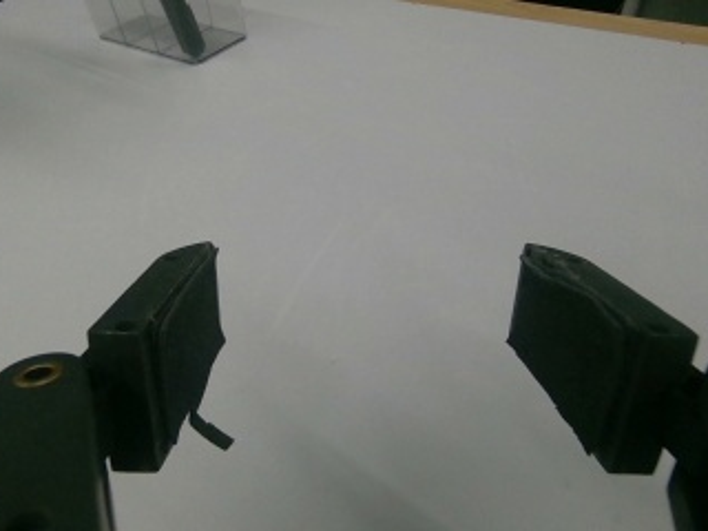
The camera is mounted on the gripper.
Of the surface at column 102, row 392 and the surface at column 295, row 217, nearest the camera position is the surface at column 102, row 392.
Between the surface at column 295, row 217 and the surface at column 405, row 392, the distance is 10.1 centimeters.
Comparing how far the surface at column 501, row 454 and the surface at column 189, row 401 are from the camera, the farther is the surface at column 501, row 454.
Between the surface at column 501, row 454 and the surface at column 392, row 149, the distance is 16.6 centimeters.
Relative to the camera, the surface at column 405, row 392 sits at a depth of 16.2 centimeters.
Between the surface at column 142, row 341 and the surface at column 102, row 392, the distance is 1.0 centimeters.
Comparing the surface at column 392, row 149 and the surface at column 142, row 341, the more distant object is the surface at column 392, row 149.
